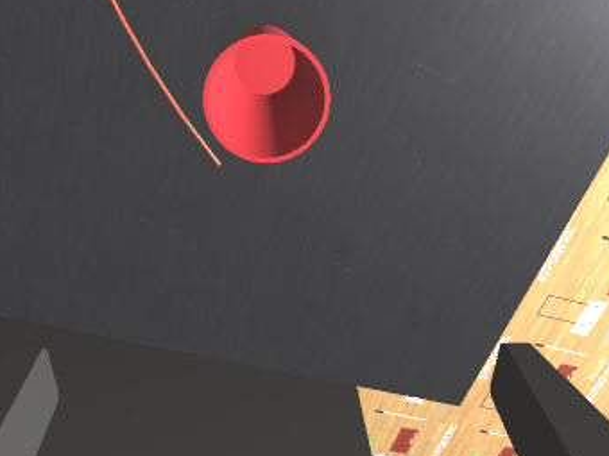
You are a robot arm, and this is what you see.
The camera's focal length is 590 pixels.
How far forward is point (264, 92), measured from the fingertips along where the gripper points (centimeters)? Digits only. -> 34.8
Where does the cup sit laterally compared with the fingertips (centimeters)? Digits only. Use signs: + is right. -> -0.2
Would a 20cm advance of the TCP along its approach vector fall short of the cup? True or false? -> True
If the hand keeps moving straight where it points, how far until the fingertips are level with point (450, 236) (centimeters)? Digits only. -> 35.3
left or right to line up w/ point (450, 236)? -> right
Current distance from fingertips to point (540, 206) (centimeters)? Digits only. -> 44.2
